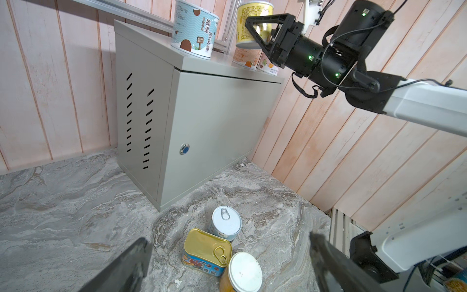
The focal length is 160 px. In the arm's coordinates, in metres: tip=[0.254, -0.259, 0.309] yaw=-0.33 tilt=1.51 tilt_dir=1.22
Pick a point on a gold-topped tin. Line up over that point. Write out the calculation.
Gold-topped tin: at (206, 256)
Going straight down, the gripper lands: below the picture
Offset right in the picture ~ 0.029 m
Offset up in the picture ~ 0.131 m
Picture right, in the arm's axes = (cos(yaw), sin(yaw)) = (cos(-0.33), sin(-0.33)) = (0.946, -0.324)
Picture up, in the arm's axes = (-sin(yaw), cos(yaw)) = (0.324, 0.946)
Move = offset right * picture right + offset up * picture up = 0.029 * (0.946, -0.324) + 0.131 * (0.324, 0.946) = (0.070, 0.115) m
New position = tip + move = (0.254, -0.259) + (0.070, 0.115) = (0.324, -0.144) m
Distance to move = sqrt(0.070**2 + 0.115**2) = 0.135 m
Lined up to begin with (within 0.02 m)? 0.135 >= 0.02, so no
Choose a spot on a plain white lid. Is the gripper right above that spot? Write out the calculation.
Plain white lid: at (245, 273)
Going straight down, the gripper lands: below the picture
Offset right in the picture ~ 0.101 m
Offset up in the picture ~ 0.100 m
Picture right, in the arm's axes = (cos(yaw), sin(yaw)) = (cos(-0.33), sin(-0.33)) = (0.946, -0.324)
Picture up, in the arm's axes = (-sin(yaw), cos(yaw)) = (0.324, 0.946)
Move = offset right * picture right + offset up * picture up = 0.101 * (0.946, -0.324) + 0.100 * (0.324, 0.946) = (0.128, 0.062) m
New position = tip + move = (0.254, -0.259) + (0.128, 0.062) = (0.382, -0.197) m
Distance to move = sqrt(0.128**2 + 0.062**2) = 0.142 m
Lined up (within 0.02 m)? 0.142 >= 0.02, so no
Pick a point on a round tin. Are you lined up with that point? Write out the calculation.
Round tin: at (195, 22)
Going straight down, the gripper lands: below the picture
Offset right in the picture ~ -0.080 m
Offset up in the picture ~ 0.264 m
Picture right, in the arm's axes = (cos(yaw), sin(yaw)) = (cos(-0.33), sin(-0.33)) = (0.946, -0.324)
Picture up, in the arm's axes = (-sin(yaw), cos(yaw)) = (0.324, 0.946)
Move = offset right * picture right + offset up * picture up = -0.080 * (0.946, -0.324) + 0.264 * (0.324, 0.946) = (0.010, 0.276) m
New position = tip + move = (0.254, -0.259) + (0.010, 0.276) = (0.264, 0.017) m
Distance to move = sqrt(0.010**2 + 0.276**2) = 0.276 m
Lined up (within 0.02 m)? 0.276 >= 0.02, so no
